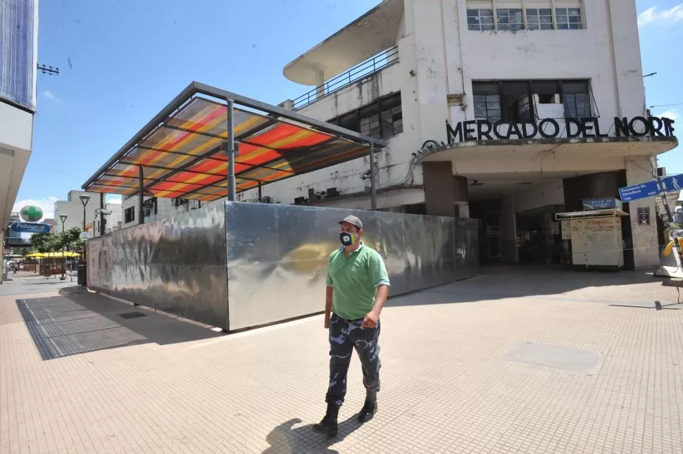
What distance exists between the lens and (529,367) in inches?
161

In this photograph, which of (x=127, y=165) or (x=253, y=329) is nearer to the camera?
(x=253, y=329)

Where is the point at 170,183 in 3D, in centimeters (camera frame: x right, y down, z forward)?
(-665, -169, 1367)

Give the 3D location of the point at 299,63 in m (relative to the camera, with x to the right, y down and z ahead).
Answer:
(-2.43, -9.49, 20.47)

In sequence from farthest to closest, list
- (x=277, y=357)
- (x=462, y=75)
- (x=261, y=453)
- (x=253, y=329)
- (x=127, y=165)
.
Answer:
(x=462, y=75), (x=127, y=165), (x=253, y=329), (x=277, y=357), (x=261, y=453)

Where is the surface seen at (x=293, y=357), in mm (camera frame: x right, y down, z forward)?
(-652, 1771, 4766)

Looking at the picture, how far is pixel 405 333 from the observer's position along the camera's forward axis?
19.1 ft

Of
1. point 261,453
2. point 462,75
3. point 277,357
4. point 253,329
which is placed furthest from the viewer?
point 462,75

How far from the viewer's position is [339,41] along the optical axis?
18.6 meters

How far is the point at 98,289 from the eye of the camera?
44.9ft

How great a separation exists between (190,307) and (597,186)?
16.0 meters

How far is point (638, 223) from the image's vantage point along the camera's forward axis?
46.2 feet

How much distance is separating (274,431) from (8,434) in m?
2.24

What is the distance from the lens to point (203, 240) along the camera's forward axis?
6.64m

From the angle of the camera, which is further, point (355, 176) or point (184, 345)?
point (355, 176)

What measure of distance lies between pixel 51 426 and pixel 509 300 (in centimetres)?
846

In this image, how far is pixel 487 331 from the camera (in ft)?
18.9

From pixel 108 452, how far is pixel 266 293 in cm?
399

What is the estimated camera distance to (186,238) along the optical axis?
284 inches

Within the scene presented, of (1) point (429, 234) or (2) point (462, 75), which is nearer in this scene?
(1) point (429, 234)

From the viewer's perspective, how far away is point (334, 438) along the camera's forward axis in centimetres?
272

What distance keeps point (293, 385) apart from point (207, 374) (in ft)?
3.92

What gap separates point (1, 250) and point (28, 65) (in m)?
21.8
